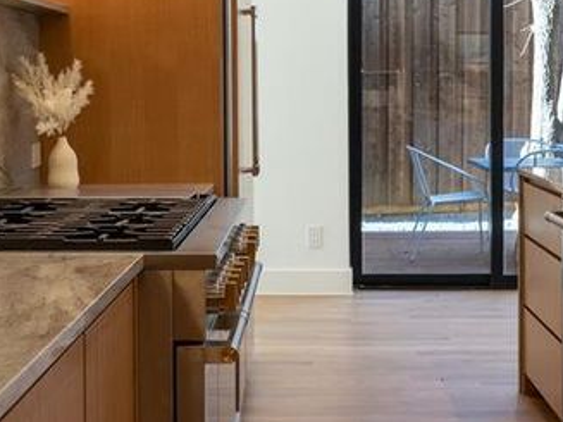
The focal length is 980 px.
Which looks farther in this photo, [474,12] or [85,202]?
[474,12]

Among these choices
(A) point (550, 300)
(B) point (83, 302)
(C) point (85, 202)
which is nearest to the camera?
(B) point (83, 302)

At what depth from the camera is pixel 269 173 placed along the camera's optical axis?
5.48 metres

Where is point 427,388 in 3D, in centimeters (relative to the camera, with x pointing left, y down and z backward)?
(-56, 67, -385)

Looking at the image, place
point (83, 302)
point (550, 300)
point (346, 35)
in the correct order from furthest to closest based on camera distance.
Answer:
point (346, 35) → point (550, 300) → point (83, 302)

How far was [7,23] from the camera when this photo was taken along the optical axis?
294 cm

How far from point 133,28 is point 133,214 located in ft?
3.39

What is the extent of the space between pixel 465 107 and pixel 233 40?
256cm

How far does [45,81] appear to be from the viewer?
303cm

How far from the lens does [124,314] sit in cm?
182

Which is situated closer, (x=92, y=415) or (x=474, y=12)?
(x=92, y=415)

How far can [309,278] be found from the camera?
5514mm

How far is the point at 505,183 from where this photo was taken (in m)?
5.63

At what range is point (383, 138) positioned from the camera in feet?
18.4

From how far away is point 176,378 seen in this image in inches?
77.2

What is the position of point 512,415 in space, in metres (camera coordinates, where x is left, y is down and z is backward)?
(-0.81, 0.71, -3.52)

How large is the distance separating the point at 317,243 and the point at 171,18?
2513mm

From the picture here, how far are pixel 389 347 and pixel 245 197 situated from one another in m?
1.18

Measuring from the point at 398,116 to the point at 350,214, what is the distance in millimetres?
635

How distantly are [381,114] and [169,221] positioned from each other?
11.5ft

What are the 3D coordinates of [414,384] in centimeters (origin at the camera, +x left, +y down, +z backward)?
(-52, 67, -389)

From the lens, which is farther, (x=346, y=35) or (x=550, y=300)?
(x=346, y=35)

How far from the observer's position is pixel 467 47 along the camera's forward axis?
555 centimetres
